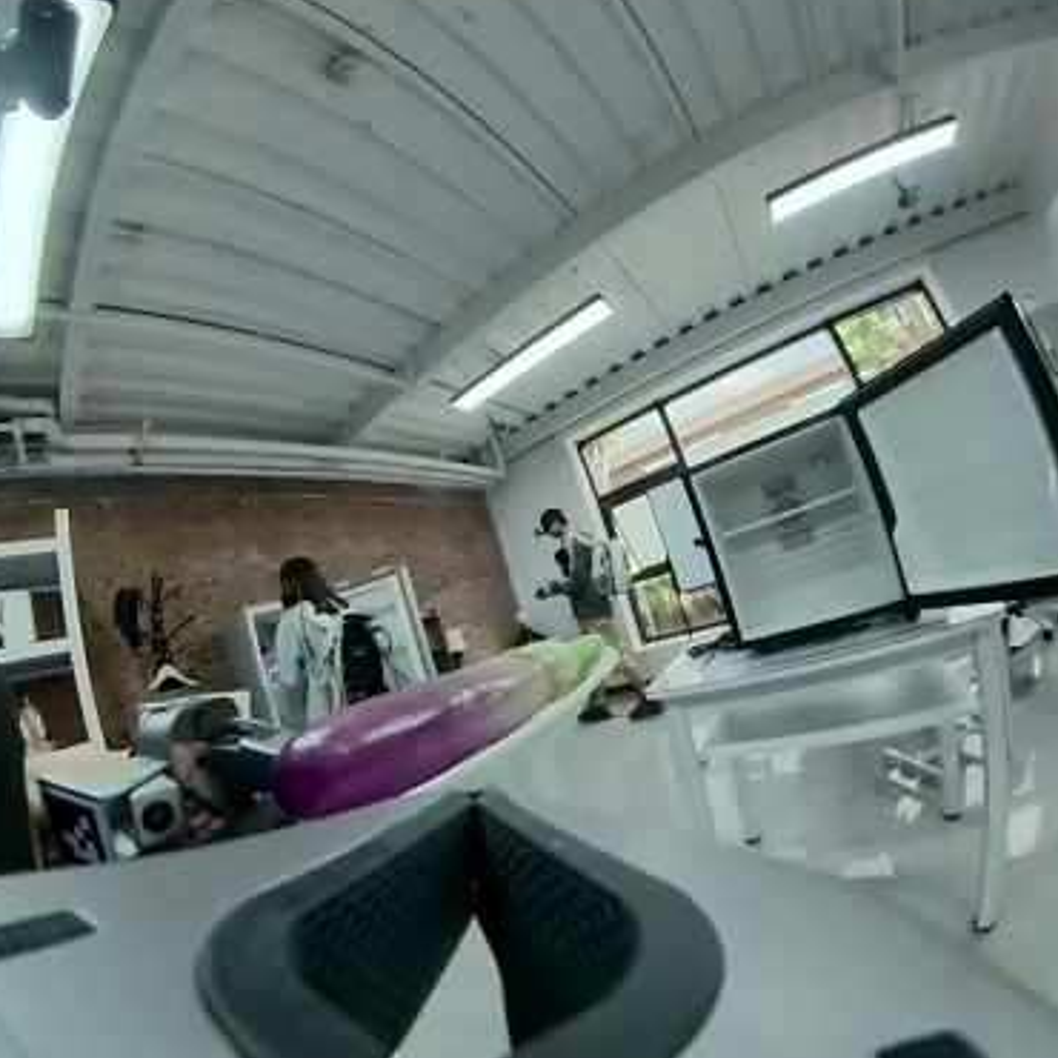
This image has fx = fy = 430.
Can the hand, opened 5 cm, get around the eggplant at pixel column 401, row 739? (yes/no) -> yes
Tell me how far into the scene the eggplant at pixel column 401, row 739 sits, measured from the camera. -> around 17.4 cm
